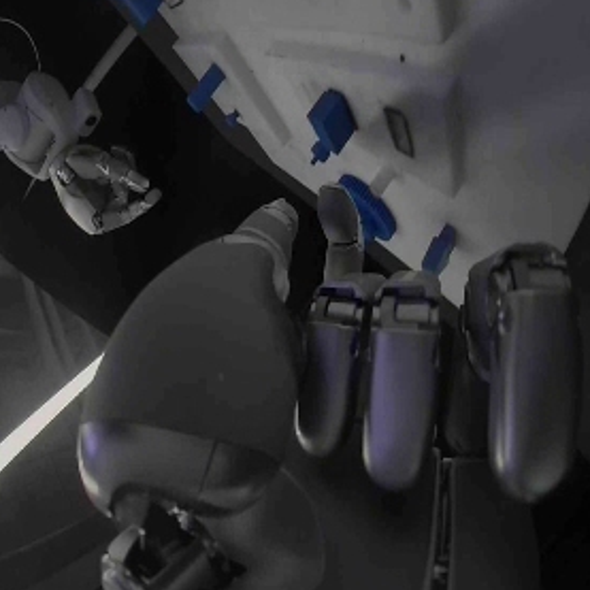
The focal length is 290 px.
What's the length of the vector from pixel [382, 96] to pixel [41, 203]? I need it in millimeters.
Approx. 1528 mm
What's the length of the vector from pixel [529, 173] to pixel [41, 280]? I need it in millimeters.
Approx. 1817 mm
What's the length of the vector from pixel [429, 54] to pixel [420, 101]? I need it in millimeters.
Approx. 14 mm
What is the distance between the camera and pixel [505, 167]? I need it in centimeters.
Approx. 8.7 cm
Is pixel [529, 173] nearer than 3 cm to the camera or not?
Nope
